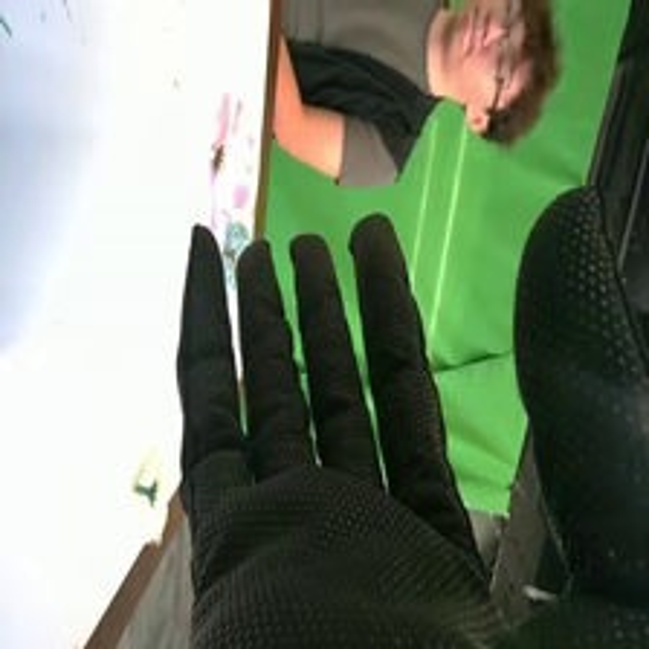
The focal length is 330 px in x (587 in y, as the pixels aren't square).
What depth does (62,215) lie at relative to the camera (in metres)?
0.16

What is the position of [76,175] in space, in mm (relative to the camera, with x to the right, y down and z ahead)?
(-128, -42, 165)

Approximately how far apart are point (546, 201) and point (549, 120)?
0.18 meters

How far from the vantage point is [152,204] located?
0.745ft

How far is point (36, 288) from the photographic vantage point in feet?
0.49

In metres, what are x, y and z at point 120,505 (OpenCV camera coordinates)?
(-0.149, 0.074, 0.233)

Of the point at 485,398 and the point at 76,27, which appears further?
the point at 485,398

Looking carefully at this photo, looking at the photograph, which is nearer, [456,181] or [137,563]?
[137,563]

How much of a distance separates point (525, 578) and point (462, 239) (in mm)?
2373

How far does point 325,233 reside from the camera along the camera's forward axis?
1.47m

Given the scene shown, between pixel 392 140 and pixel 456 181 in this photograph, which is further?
pixel 456 181

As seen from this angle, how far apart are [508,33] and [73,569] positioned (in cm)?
87.6

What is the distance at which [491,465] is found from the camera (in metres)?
1.52

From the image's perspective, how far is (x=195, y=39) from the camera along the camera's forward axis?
0.836 feet

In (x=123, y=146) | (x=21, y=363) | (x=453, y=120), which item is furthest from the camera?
(x=453, y=120)

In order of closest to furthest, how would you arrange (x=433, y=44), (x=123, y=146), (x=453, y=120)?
(x=123, y=146) → (x=433, y=44) → (x=453, y=120)

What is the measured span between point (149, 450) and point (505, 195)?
1.43m

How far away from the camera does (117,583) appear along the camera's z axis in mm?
241

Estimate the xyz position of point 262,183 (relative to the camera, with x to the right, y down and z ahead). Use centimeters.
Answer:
(-9.2, -11.0, 46.0)

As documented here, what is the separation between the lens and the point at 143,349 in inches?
9.37

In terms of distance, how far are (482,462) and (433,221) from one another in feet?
2.24

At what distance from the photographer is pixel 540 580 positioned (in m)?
2.66

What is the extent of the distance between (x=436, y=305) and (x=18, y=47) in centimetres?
142.1
